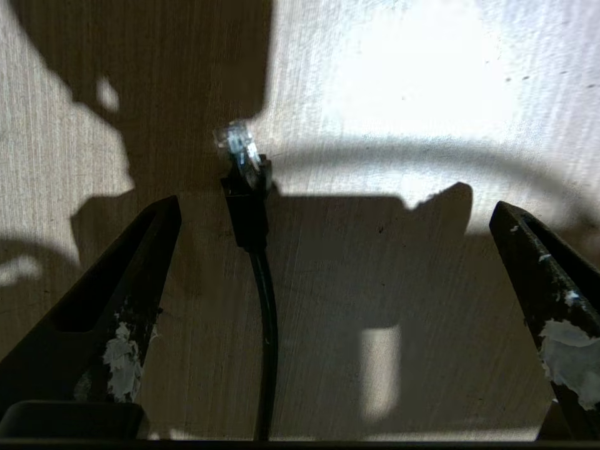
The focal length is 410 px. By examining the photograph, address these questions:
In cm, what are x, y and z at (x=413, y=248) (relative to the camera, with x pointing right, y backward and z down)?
(4.1, -14.5, 0.8)

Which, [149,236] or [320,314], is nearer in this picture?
[149,236]

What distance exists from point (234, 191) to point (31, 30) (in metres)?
0.077

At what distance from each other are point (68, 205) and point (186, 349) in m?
0.070

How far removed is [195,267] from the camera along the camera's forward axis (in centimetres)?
14.8

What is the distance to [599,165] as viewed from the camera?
133mm

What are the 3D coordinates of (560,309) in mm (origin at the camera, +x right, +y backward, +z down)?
(57, -87, 18)

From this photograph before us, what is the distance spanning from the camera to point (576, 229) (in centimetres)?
14.1

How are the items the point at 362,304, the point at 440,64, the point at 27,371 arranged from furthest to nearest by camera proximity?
the point at 362,304
the point at 440,64
the point at 27,371

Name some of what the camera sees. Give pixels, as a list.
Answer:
- ethernet cable (261, 281)

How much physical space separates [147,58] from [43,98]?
0.037 meters

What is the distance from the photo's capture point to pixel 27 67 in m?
0.126

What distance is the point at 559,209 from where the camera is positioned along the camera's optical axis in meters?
0.139

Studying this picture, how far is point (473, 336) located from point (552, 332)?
0.072 meters

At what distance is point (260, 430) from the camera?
16.9cm

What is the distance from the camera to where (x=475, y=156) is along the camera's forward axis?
133mm

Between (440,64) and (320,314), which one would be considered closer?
(440,64)

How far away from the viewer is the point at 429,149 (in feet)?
0.434
